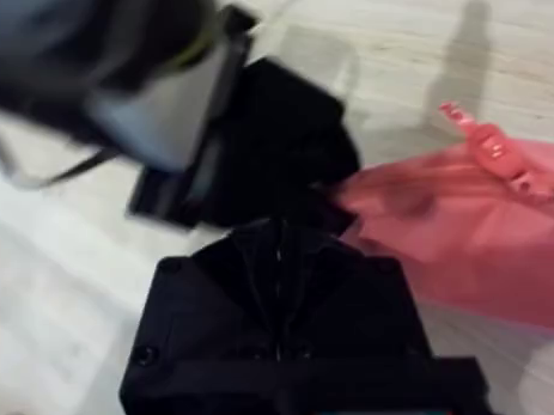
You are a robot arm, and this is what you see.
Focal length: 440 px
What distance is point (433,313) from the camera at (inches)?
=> Somewhere near 11.5 in.
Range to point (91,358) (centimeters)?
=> Somewhere near 39.8 cm.
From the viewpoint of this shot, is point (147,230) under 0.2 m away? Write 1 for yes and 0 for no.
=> 0
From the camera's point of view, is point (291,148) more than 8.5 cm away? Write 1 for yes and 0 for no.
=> 1
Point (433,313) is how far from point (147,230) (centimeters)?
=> Close to 24.8 cm.
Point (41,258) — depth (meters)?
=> Close to 0.442 m.
